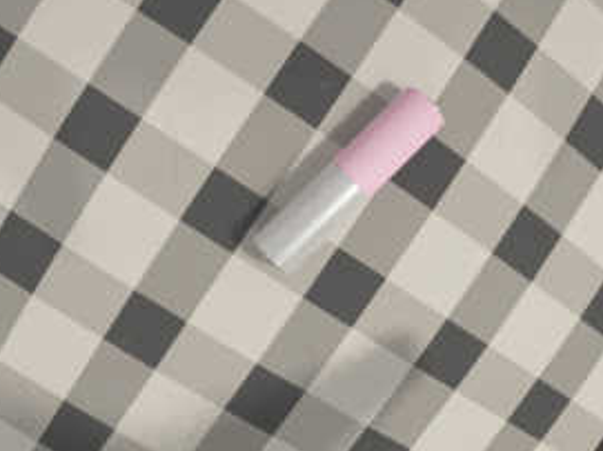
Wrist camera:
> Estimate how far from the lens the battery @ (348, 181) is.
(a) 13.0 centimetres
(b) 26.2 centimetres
(a) 13.0 centimetres
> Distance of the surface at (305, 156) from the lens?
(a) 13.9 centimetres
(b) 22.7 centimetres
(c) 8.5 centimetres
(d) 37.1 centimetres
(a) 13.9 centimetres
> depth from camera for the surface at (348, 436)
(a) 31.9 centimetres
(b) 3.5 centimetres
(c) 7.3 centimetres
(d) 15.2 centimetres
(d) 15.2 centimetres
